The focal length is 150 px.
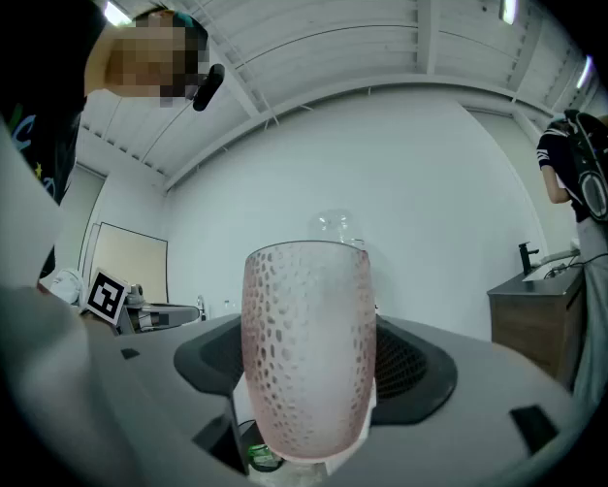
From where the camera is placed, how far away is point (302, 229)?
933mm

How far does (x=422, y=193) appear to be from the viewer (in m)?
0.718

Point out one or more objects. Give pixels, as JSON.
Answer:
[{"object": "cup", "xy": [308, 352]}]

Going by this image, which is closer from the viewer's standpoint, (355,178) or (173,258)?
(355,178)

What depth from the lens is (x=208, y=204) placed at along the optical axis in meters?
1.370

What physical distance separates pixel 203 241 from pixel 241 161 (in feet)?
2.928

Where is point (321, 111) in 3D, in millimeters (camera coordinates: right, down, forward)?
(169, -1334, 1167)

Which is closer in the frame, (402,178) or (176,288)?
(402,178)

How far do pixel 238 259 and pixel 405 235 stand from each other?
113.0 cm

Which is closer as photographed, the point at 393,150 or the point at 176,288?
the point at 393,150

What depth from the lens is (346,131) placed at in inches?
39.65

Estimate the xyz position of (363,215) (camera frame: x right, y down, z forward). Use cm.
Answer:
(34.8, -16.3, 81.6)

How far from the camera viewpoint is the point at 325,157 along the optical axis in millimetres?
1008

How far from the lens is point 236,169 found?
1.340 metres

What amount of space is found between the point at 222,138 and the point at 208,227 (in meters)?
1.064

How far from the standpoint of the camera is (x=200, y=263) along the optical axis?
1.209m

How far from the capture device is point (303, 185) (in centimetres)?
101.1

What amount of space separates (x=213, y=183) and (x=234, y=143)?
0.591m
